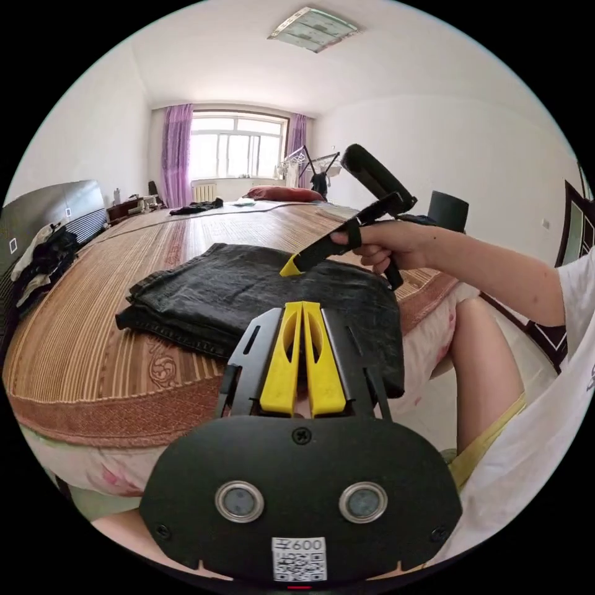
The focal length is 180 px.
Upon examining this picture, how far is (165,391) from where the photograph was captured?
20.9cm

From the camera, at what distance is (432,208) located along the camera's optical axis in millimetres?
2181

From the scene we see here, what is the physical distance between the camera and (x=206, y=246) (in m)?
0.681

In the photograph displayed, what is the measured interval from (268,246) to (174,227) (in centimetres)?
78.6

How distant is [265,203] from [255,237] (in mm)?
1209

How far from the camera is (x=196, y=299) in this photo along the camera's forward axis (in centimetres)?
31.8

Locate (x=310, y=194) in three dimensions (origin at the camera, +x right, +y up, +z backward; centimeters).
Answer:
(15.3, 152.6, -218.8)

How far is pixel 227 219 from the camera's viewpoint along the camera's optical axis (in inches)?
44.78

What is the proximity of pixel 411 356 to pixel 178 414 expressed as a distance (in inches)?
18.85

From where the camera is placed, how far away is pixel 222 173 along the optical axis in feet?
14.212

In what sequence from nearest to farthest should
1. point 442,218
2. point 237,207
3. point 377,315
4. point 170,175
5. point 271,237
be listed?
point 377,315
point 271,237
point 237,207
point 442,218
point 170,175

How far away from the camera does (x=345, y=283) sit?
394 mm

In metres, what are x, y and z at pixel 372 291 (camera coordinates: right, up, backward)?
(0.166, 0.026, -0.381)

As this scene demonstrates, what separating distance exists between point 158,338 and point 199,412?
18.7cm

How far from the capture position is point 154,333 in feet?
0.955

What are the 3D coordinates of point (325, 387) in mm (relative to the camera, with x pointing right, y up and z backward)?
(11, -36, -70)

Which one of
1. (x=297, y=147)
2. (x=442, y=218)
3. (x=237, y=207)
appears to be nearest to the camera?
(x=237, y=207)

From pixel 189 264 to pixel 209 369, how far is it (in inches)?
12.93

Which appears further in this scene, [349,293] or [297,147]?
[297,147]

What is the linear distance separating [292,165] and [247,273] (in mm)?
5135

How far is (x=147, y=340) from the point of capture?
27.5 centimetres

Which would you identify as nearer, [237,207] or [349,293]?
[349,293]

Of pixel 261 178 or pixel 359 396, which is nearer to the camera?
pixel 359 396
